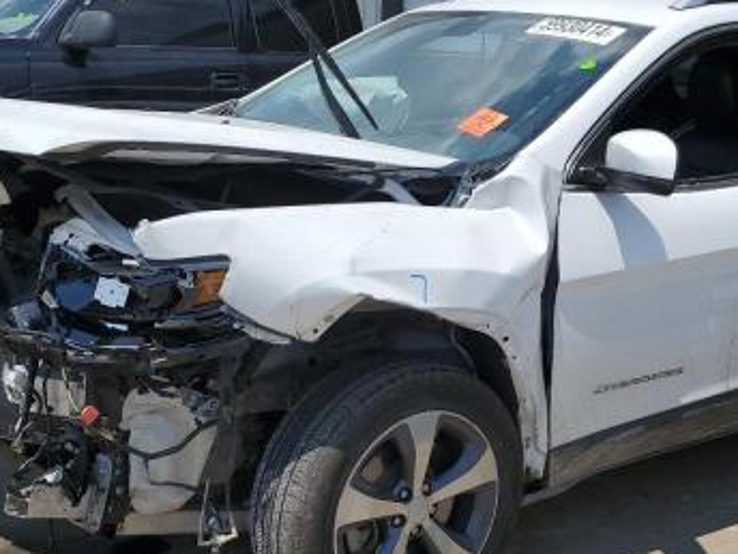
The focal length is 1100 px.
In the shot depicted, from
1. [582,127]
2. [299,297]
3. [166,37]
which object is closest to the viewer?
[299,297]

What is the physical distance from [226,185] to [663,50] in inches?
56.2

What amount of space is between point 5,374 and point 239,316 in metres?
0.80

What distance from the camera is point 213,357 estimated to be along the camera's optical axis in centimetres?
274

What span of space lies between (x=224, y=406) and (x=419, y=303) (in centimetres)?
57

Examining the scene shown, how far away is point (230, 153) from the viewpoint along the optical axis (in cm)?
287

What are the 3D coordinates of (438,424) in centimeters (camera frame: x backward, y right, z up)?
(-297, 19, -40)

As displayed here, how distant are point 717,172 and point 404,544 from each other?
173 cm

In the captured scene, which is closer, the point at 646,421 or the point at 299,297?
the point at 299,297

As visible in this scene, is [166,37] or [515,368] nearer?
[515,368]

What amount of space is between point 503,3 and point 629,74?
0.92 m

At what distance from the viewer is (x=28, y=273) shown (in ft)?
10.7

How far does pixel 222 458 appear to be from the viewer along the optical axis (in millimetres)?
2910

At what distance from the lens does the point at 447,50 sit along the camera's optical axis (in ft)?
13.1

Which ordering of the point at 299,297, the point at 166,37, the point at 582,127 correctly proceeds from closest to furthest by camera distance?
the point at 299,297 < the point at 582,127 < the point at 166,37

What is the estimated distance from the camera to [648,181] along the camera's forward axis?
309cm

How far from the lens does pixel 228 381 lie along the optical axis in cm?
282

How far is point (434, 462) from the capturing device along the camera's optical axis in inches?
123

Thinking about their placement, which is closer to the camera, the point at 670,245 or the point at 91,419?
the point at 91,419

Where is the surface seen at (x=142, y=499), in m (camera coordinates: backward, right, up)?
(-2.86, -0.58, -0.57)

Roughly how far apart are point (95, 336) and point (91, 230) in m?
0.34

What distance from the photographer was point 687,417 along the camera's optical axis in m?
3.55

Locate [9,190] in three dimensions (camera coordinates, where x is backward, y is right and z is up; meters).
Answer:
(-3.13, -0.98, 0.23)
